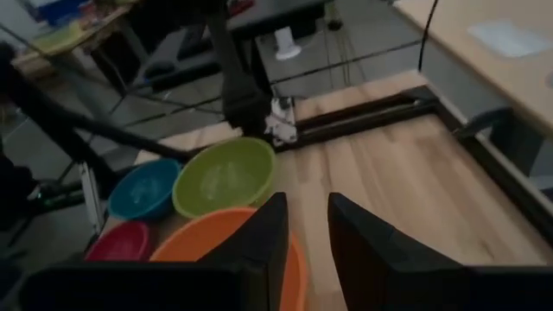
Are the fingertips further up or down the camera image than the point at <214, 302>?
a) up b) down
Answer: a
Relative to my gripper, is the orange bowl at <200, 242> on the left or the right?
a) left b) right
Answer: a
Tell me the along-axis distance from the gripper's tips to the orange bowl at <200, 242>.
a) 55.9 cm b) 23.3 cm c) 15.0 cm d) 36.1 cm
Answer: b
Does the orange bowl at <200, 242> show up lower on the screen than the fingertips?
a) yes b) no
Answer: a
